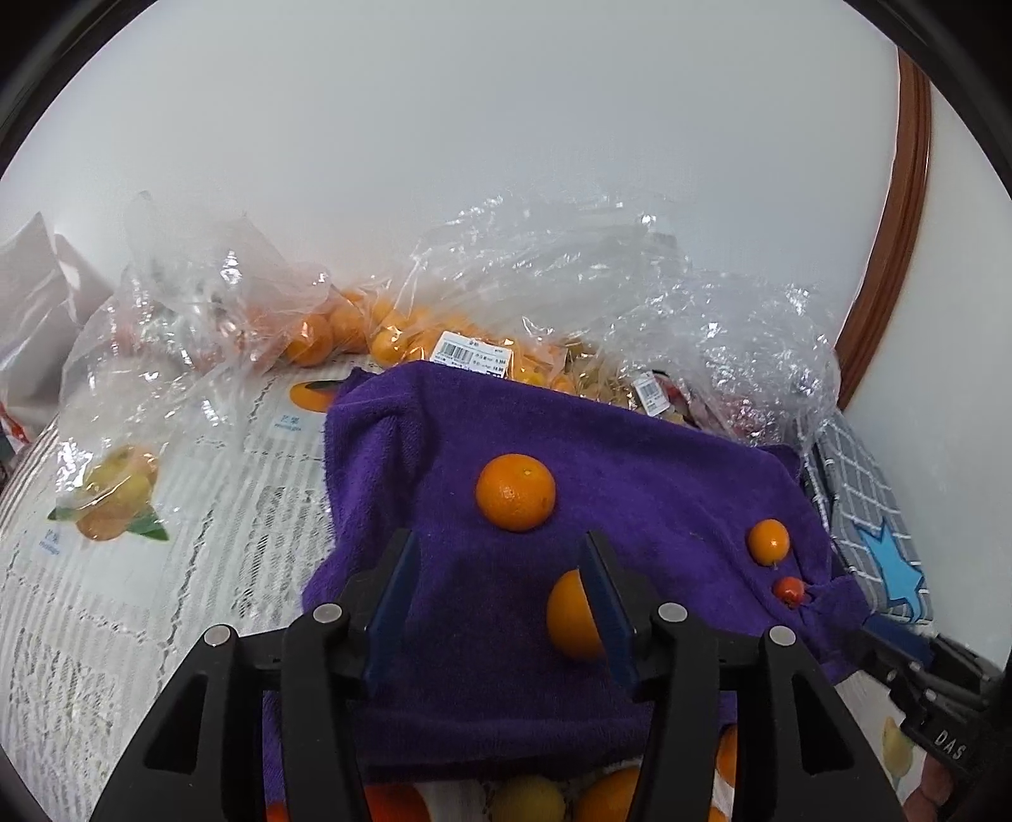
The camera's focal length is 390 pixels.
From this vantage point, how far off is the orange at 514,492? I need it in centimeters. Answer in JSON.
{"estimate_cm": 18.4}
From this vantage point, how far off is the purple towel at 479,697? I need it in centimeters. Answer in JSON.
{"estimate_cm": 12.4}
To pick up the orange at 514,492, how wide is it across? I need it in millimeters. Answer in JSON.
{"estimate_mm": 40}
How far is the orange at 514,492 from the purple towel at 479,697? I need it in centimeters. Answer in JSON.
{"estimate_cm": 9.5}
